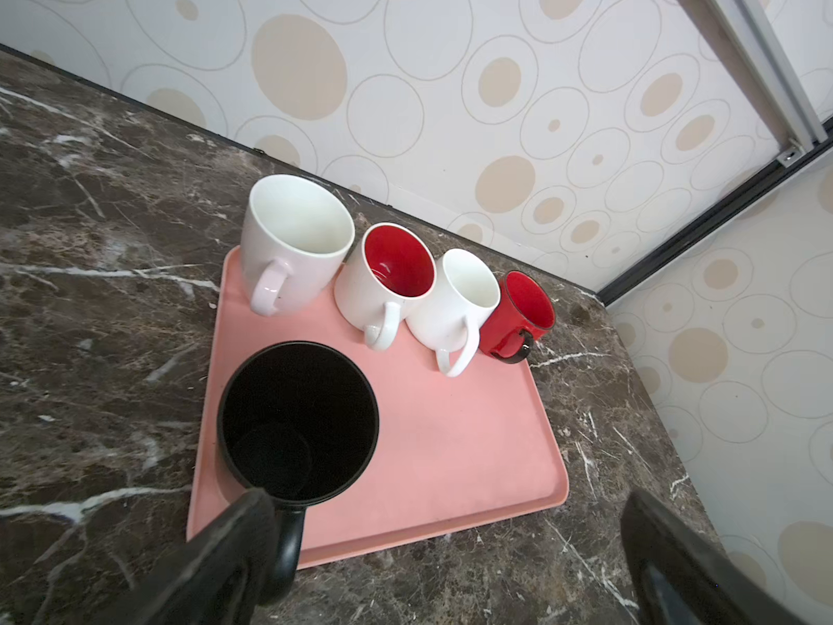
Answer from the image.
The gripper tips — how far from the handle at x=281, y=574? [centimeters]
The handle at x=281, y=574 is 12.9 cm away.

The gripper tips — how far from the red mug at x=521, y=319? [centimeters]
The red mug at x=521, y=319 is 33.8 cm away.

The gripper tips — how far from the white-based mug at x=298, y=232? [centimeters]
The white-based mug at x=298, y=232 is 28.7 cm away.

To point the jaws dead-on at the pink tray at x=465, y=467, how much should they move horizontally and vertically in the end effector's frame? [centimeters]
Shift 2.4 cm right and 20.8 cm down.

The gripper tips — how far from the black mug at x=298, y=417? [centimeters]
The black mug at x=298, y=417 is 21.1 cm away.

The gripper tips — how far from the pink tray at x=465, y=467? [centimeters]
The pink tray at x=465, y=467 is 28.6 cm away.

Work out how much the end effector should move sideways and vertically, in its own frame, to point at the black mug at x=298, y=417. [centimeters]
Move 11.1 cm left and 10.1 cm down.

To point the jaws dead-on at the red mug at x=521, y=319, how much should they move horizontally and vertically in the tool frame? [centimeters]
Move 9.4 cm right and 10.6 cm down.

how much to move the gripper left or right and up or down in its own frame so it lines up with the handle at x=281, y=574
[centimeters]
Move 7.9 cm left and 9.5 cm down.

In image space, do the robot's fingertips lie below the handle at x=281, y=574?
No.

